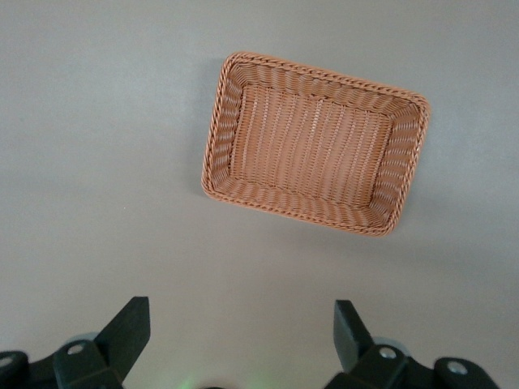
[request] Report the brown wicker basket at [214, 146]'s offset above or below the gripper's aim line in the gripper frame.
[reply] 117 mm up.
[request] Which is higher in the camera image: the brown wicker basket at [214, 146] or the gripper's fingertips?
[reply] The brown wicker basket at [214, 146].
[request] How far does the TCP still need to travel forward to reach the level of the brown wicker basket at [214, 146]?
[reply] 373 mm.
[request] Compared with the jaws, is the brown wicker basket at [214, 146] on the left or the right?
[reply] Left.
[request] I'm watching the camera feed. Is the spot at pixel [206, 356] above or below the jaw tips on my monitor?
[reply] Below.
